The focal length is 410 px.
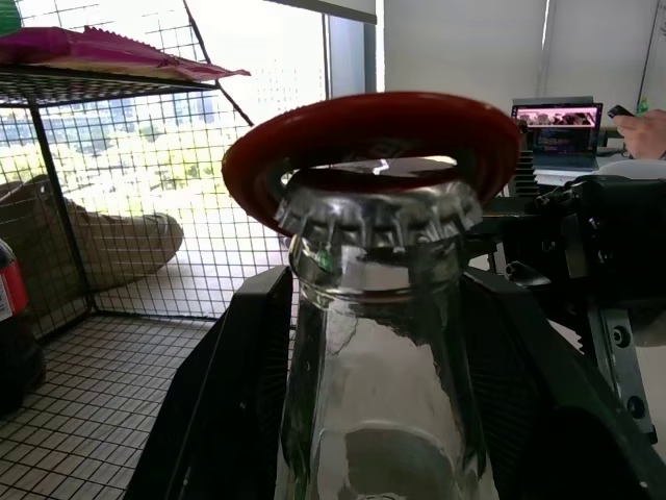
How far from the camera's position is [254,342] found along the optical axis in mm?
72

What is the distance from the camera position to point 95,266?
1.435ft

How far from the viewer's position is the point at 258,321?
0.250 feet

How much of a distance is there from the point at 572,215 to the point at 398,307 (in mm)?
100

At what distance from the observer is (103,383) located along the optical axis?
0.303 m

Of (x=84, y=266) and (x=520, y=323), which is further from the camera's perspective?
(x=84, y=266)

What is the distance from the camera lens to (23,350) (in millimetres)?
267

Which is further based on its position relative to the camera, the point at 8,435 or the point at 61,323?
the point at 61,323

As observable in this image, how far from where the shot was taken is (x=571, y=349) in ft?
0.216

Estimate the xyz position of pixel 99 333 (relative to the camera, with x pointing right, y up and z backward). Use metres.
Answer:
(-0.214, -0.078, -0.373)

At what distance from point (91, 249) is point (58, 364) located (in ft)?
0.471

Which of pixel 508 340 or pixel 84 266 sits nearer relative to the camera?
pixel 508 340

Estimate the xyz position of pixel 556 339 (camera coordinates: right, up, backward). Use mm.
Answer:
(37, -15, -67)

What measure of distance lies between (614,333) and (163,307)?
386 millimetres

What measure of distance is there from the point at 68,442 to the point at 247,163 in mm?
270

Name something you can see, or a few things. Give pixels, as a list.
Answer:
- crown cap (376, 214)

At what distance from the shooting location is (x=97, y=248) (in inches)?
17.21

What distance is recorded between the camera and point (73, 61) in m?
0.173
